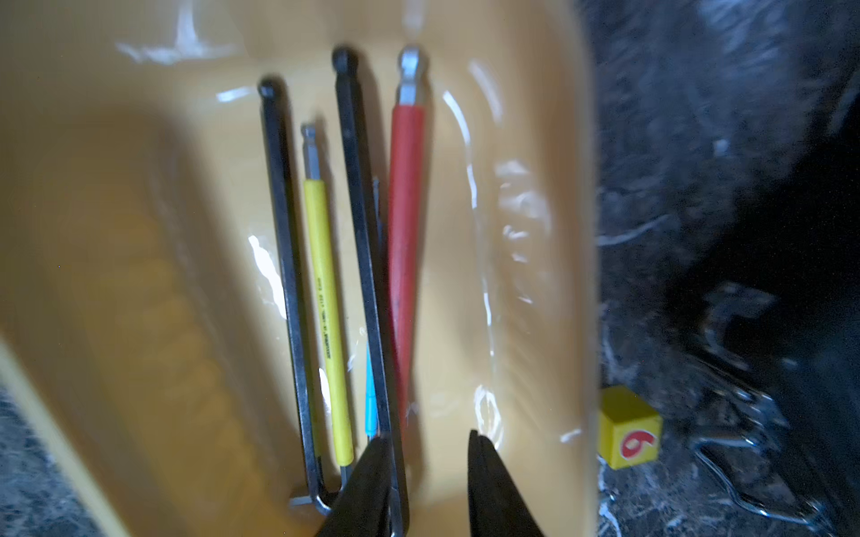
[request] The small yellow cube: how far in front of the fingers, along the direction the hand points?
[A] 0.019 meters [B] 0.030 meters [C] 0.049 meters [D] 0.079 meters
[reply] C
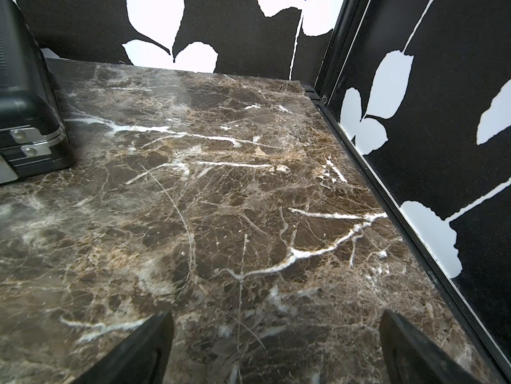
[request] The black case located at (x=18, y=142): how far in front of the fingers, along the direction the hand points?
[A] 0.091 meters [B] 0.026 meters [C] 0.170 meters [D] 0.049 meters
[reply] A
